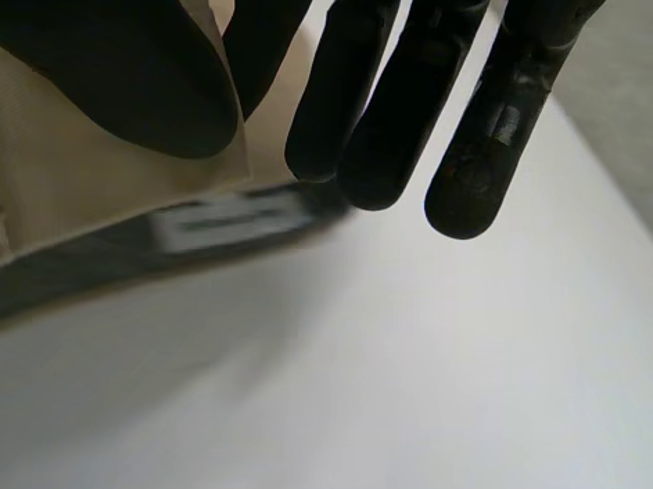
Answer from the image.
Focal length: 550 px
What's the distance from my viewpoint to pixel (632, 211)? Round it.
0.60 meters
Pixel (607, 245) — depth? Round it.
0.53 meters
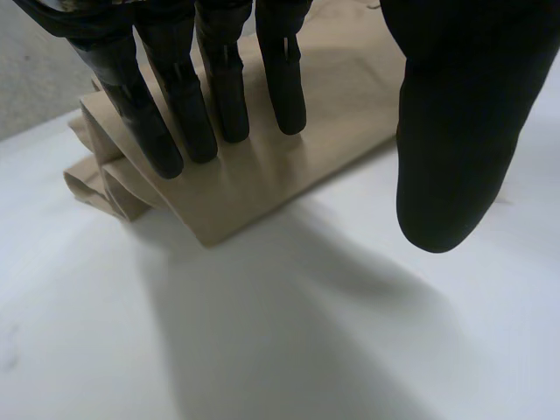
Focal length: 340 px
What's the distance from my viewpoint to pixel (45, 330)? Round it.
0.30 meters
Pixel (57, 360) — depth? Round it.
0.28 meters
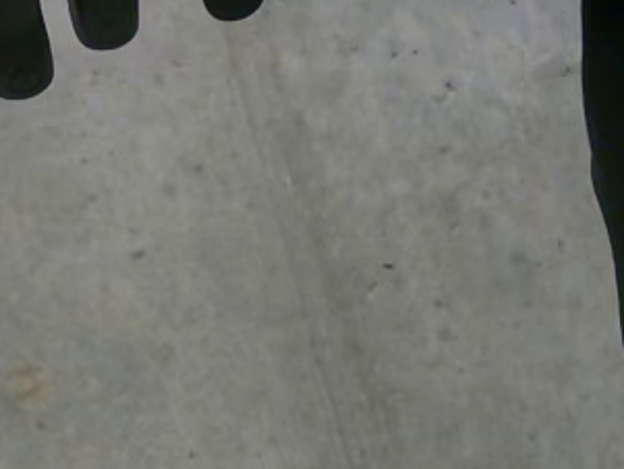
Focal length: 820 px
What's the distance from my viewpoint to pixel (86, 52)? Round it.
0.70 meters
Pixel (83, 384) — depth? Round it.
0.63 meters
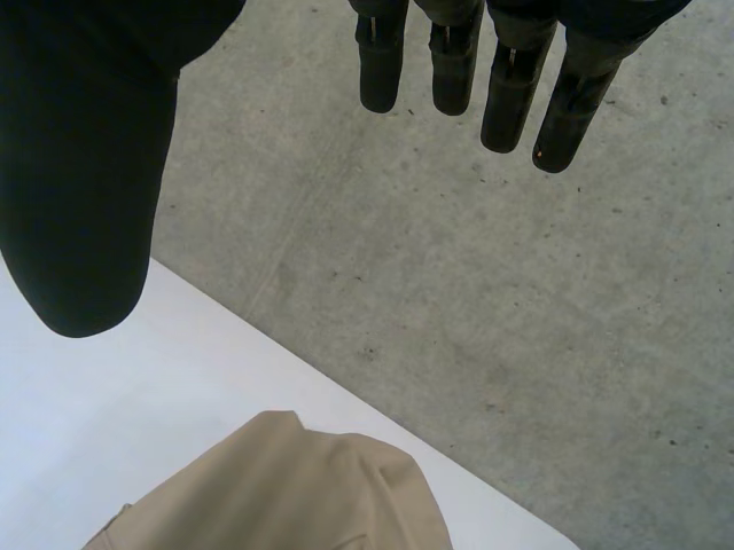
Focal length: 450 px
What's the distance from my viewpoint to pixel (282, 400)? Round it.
0.63 meters
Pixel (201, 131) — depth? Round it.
0.75 meters
